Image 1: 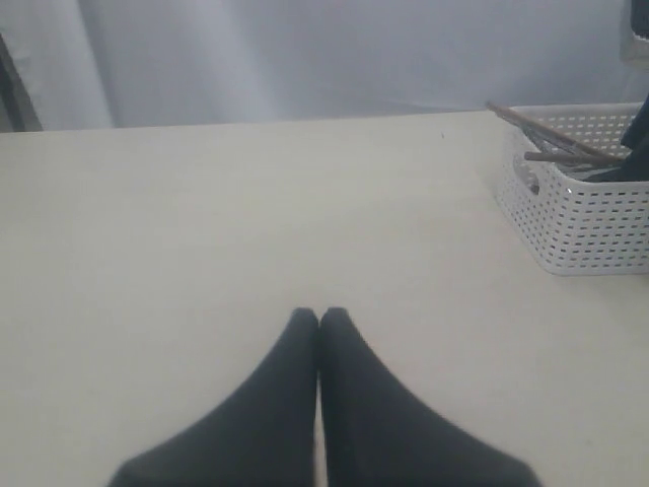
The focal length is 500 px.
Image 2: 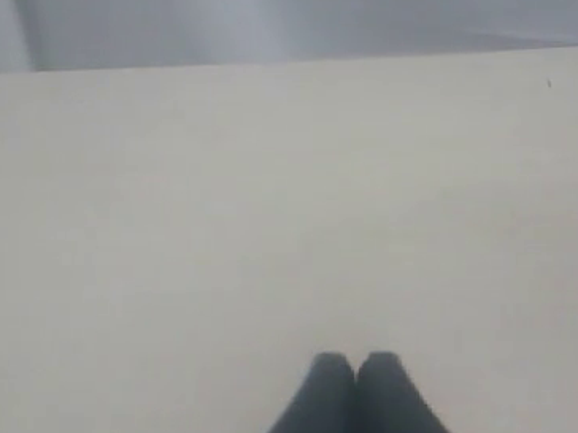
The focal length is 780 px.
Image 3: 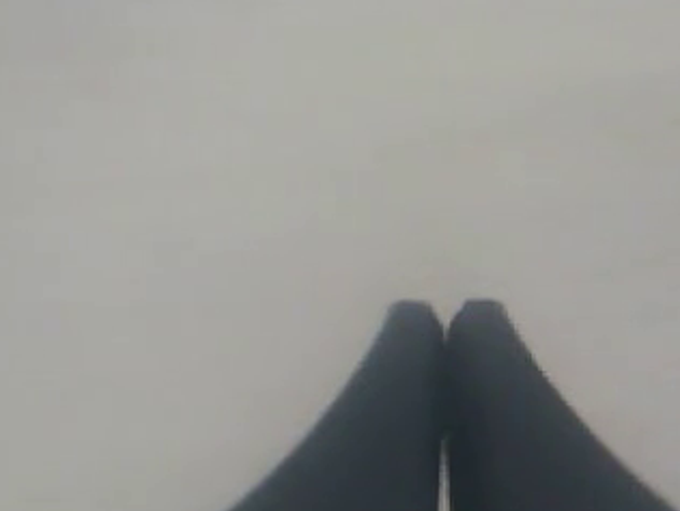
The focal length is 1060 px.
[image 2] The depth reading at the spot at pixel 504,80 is 62 cm.
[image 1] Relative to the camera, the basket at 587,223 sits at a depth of 37 cm.
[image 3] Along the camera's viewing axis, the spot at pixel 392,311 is 38 cm out.
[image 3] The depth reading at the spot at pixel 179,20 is 55 cm.
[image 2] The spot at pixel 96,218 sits 49 cm from the camera.
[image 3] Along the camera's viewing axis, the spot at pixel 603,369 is 35 cm out.
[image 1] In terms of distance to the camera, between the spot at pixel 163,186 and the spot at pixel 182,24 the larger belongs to the spot at pixel 182,24.
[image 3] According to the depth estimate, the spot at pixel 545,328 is 37 cm from the camera.
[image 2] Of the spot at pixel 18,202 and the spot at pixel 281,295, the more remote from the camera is the spot at pixel 18,202.
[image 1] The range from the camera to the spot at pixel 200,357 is 34 cm.
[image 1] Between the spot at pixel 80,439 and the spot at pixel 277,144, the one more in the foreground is the spot at pixel 80,439.
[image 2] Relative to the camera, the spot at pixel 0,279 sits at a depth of 45 cm.
